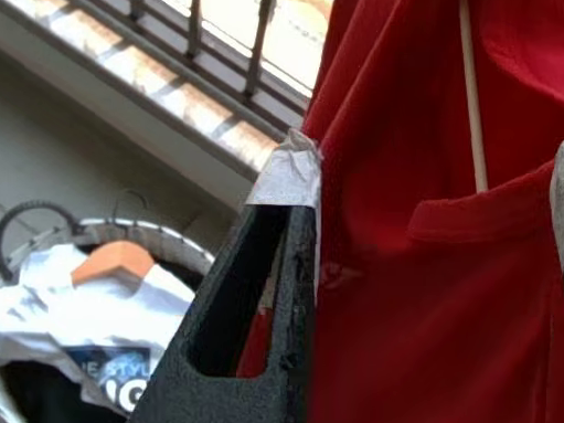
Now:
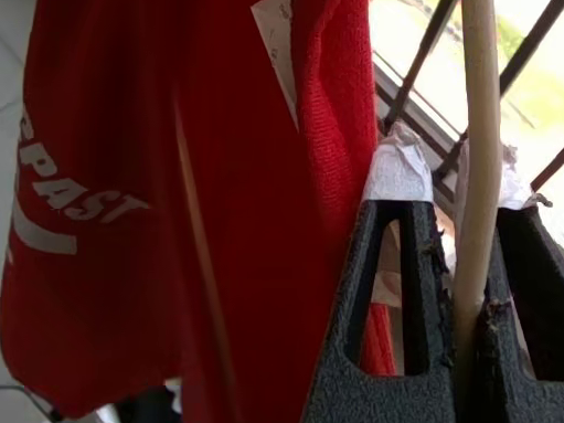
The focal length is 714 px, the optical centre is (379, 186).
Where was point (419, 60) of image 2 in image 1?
[266, 25]
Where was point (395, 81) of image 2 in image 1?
[249, 53]
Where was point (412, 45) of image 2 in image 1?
[257, 14]
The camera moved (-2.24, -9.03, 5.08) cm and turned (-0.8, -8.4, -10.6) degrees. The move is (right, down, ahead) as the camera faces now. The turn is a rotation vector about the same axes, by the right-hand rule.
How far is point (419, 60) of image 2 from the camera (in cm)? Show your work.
Same point in image 1: (266, 25)
Lens distortion: small
Without the rotation = (266, 25) rotated by (0.8, 8.4, 10.6) degrees = (403, 8)
Shift in y = 8 − 60 = -52 px
Pixels from centre = 8 − 186 = -178 px
Depth = (focal length × move down − pixels from centre × move ahead) / shift = (714 × (-9.03) − (-178) × 5.08) / (-52) = (-6447.42 − (-904.24)) / (-52) = -5543.18 / (-52) = 106.6 cm
